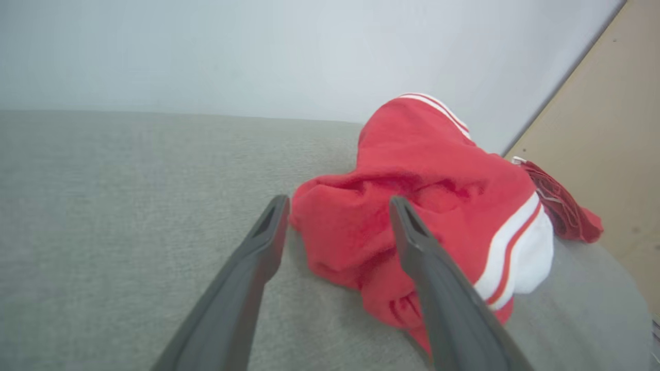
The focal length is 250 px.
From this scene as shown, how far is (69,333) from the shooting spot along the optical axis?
108mm

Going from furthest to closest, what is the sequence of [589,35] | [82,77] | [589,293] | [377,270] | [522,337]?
[589,35] → [82,77] → [589,293] → [522,337] → [377,270]

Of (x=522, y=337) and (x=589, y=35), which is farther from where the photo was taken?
(x=589, y=35)

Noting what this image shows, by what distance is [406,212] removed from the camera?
0.096 metres

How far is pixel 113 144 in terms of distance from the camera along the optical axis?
20.5 centimetres

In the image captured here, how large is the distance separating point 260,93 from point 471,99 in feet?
2.322

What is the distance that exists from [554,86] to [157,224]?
1467 mm

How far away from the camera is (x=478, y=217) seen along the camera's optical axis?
0.504 ft

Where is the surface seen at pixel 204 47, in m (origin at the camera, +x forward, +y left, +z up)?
(0.405, 0.209, 0.249)

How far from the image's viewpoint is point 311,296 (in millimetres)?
165

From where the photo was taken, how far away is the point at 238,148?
0.262m

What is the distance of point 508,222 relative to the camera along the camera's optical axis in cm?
15.9

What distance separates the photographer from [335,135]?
1.211 ft

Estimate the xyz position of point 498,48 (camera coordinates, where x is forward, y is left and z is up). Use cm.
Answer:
(73.1, -50.6, 44.9)

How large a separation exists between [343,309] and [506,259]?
104 millimetres

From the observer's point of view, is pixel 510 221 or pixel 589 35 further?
pixel 589 35

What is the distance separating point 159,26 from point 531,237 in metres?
0.522

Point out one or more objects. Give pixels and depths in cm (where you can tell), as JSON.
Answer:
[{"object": "red mound", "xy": [412, 206]}, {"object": "tan board", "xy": [608, 133], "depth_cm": 76.7}]
